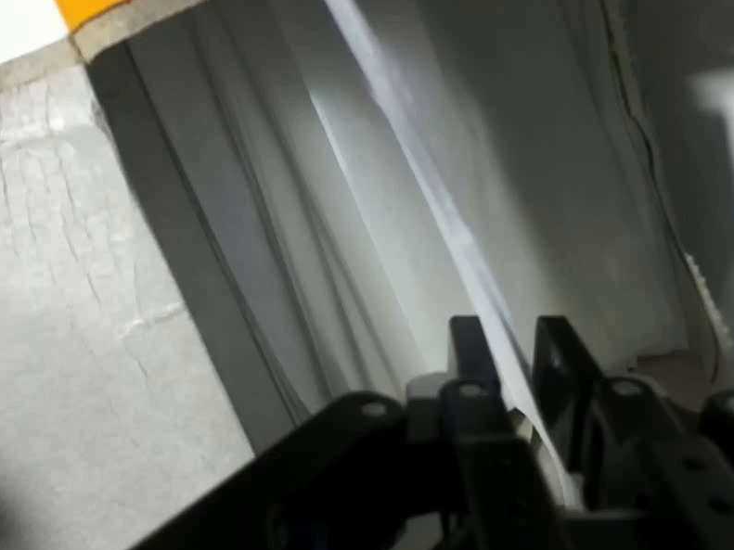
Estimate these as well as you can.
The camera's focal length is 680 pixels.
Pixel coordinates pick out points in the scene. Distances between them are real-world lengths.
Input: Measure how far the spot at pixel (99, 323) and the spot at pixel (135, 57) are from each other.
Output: The distance is about 6.4 cm.
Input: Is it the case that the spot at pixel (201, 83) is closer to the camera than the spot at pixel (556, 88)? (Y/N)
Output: Y
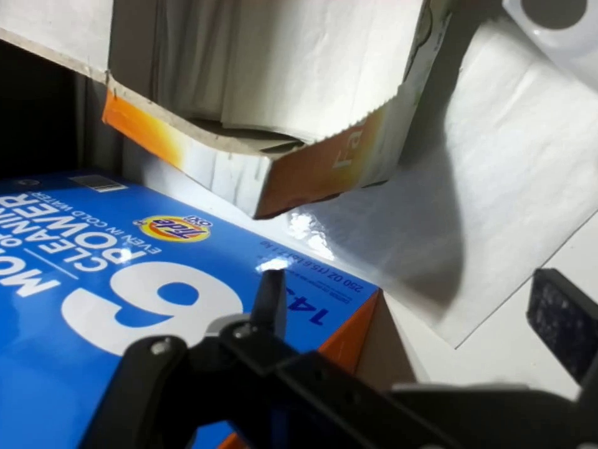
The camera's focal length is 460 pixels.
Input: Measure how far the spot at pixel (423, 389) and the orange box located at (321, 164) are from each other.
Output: The distance is about 12.8 cm.
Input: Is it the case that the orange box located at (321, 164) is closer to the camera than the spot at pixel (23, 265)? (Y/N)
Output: Y
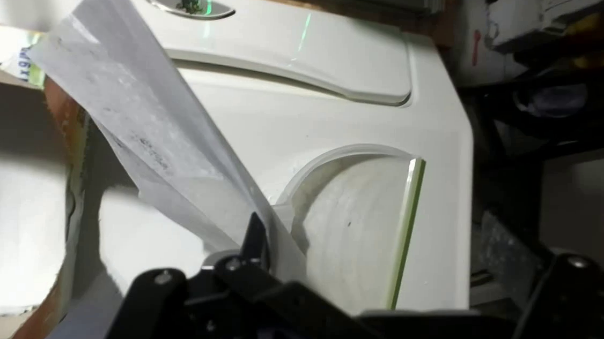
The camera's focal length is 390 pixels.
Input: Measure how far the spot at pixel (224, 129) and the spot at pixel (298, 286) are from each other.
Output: The distance is about 29.3 cm.
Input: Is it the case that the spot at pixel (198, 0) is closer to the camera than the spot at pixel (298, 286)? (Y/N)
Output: N
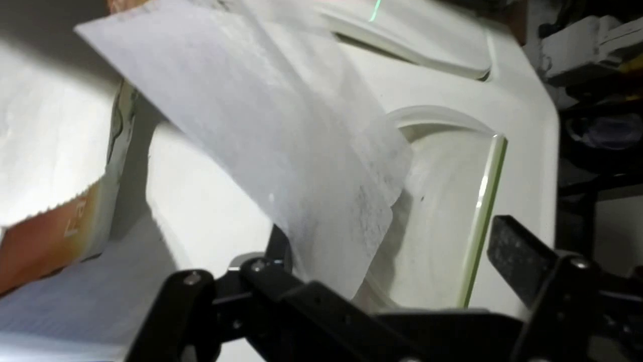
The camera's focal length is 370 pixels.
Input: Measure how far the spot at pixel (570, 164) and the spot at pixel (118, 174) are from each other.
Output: The distance is about 194.3 cm.
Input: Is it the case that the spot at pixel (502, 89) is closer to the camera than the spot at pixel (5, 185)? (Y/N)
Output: N
